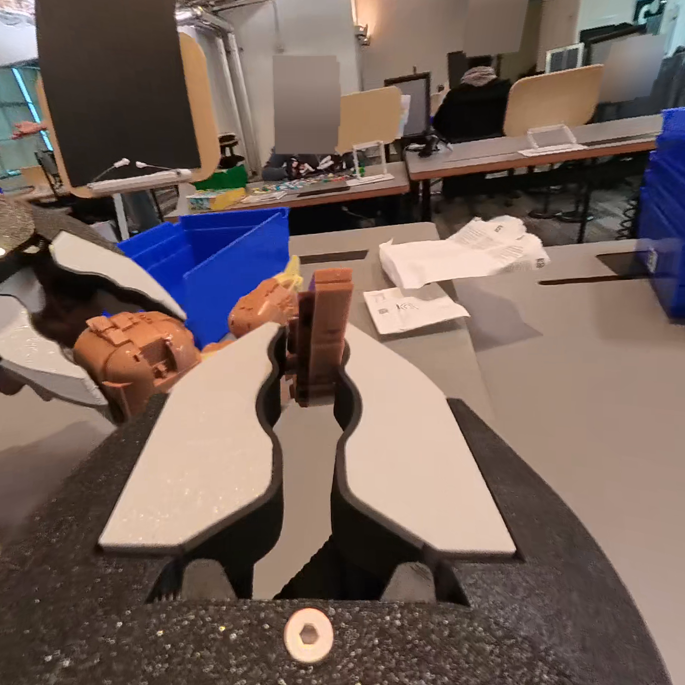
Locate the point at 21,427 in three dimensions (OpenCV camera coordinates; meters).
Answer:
(-0.322, 0.086, 0.376)

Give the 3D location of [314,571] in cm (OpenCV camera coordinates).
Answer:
(-1.7, 13.1, 22.4)

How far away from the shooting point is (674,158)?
58.7cm

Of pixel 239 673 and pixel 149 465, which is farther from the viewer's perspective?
pixel 149 465

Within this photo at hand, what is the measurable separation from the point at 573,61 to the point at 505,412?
11.776 feet

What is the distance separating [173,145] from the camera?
73.1 cm

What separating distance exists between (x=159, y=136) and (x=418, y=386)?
2.692ft

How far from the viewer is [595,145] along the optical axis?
5.611ft

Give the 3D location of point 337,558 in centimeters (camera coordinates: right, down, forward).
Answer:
(-0.4, 12.5, 23.0)

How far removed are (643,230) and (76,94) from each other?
1.022 meters

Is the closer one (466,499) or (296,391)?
(466,499)

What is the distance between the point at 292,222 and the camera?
2.033m

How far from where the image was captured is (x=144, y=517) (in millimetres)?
64

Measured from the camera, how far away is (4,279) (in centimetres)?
23.1

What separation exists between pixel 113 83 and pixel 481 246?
0.710 meters

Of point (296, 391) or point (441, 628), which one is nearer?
point (441, 628)

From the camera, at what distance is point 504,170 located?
1.808 metres

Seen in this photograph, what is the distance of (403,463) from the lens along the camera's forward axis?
7.9cm

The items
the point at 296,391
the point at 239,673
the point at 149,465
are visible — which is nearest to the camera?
the point at 239,673

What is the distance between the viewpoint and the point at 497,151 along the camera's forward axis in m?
1.892

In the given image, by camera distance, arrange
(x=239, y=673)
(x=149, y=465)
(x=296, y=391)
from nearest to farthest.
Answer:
(x=239, y=673)
(x=149, y=465)
(x=296, y=391)

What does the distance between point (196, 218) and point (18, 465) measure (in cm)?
47.6
